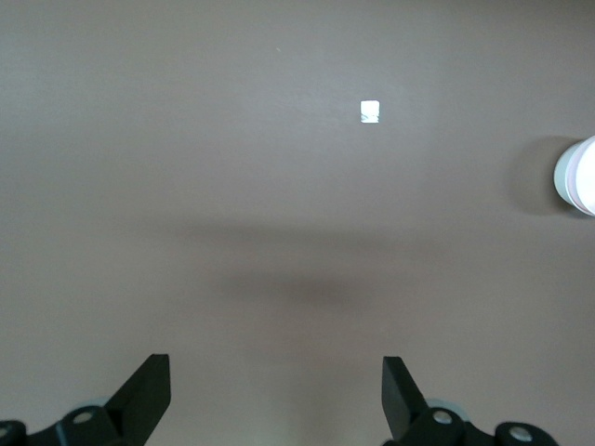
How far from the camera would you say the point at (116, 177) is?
Around 569mm.
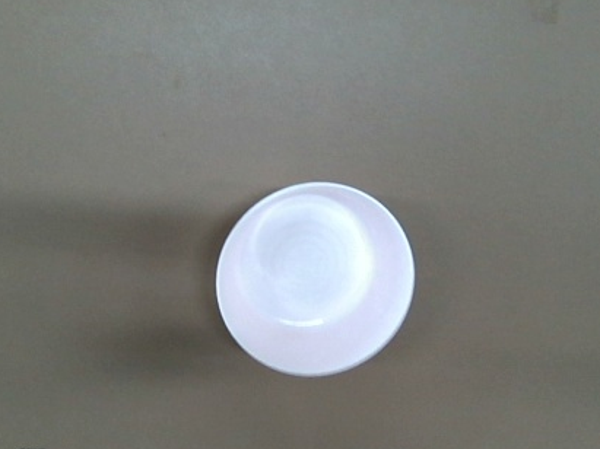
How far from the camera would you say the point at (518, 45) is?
Around 376mm.
